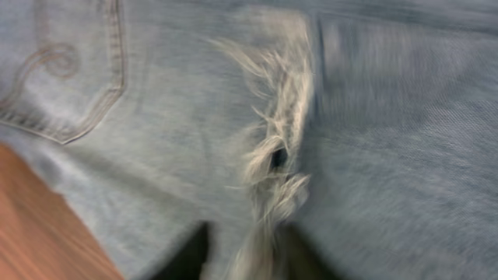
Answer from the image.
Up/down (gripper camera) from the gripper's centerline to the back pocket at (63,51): up
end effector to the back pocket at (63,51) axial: 111 millimeters
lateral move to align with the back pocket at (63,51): 128 millimeters left
